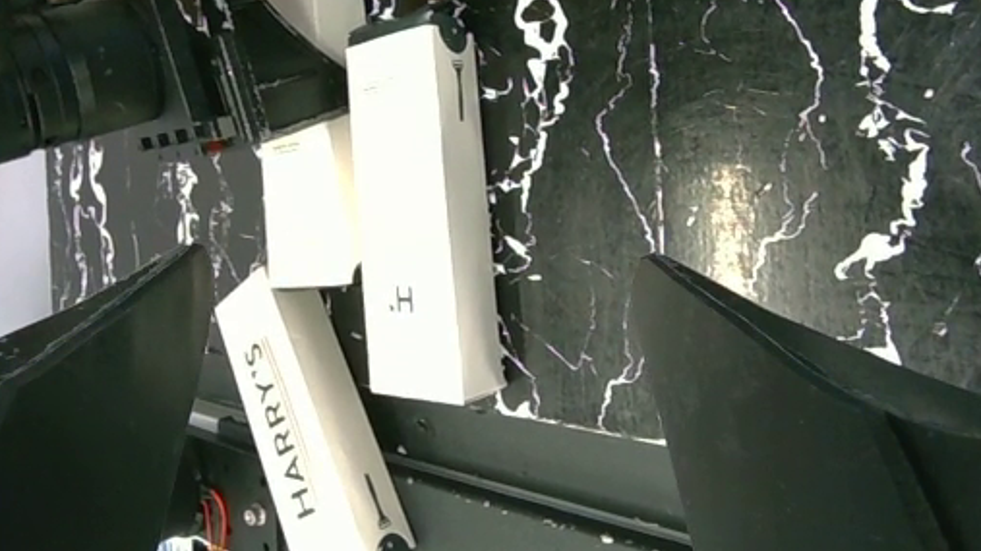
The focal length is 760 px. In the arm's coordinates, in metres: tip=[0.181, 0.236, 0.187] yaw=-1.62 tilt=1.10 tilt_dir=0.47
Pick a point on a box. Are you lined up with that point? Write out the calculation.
Box: pixel (331, 488)
Spot straight below the gripper: (754, 232)
Offset right in the image ≈ -0.194 m
Offset up in the image ≈ -0.134 m
Image right, in the arm's axes = (cos(yaw), sin(yaw)) = (cos(-1.62), sin(-1.62)) = (-0.049, -0.999)
Image up, in the arm's axes = (-sin(yaw), cos(yaw)) = (0.999, -0.049)
Move = offset right · image right + offset up · image up = -0.194 · (-0.049, -0.999) + (-0.134) · (0.999, -0.049) = (-0.124, 0.200) m
Target = tip + move = (0.181, 0.236) + (-0.124, 0.200) = (0.057, 0.436) m
Distance to move = √((-0.124)² + 0.200²) = 0.235 m
Lined up (within 0.02 m)? 0.235 ≥ 0.02, so no
